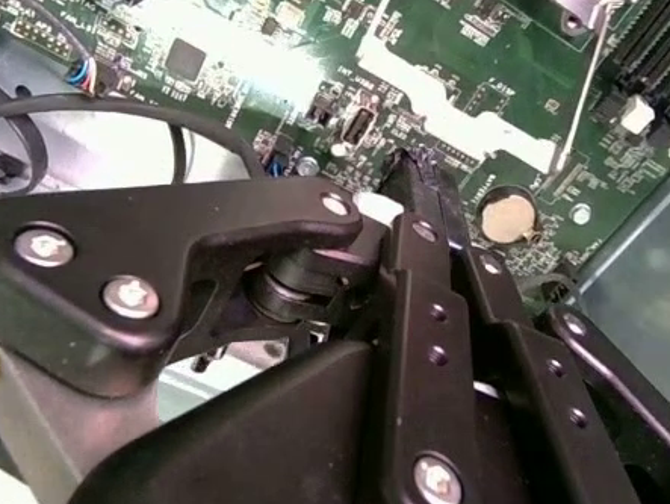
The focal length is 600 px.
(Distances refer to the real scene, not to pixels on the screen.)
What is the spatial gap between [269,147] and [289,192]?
0.341 ft

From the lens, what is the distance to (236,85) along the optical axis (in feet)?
0.666

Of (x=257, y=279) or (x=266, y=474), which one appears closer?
(x=266, y=474)

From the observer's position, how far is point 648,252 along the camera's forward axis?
0.205 m

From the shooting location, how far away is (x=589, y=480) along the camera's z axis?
7.5cm

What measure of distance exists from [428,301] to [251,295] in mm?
35

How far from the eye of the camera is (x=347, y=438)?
0.076 metres

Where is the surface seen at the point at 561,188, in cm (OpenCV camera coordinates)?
(8.3, -2.3, 21.4)

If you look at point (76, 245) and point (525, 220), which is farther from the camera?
point (525, 220)

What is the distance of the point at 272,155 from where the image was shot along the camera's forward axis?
8.48 inches

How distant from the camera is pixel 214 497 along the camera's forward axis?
62 mm

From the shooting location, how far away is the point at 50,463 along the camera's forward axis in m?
0.070

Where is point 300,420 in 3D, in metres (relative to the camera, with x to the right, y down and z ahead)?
(-0.004, 0.021, 0.075)

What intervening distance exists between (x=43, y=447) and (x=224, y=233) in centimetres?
3.9

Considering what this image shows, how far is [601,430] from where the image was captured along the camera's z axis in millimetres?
86

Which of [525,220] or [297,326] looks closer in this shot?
[297,326]
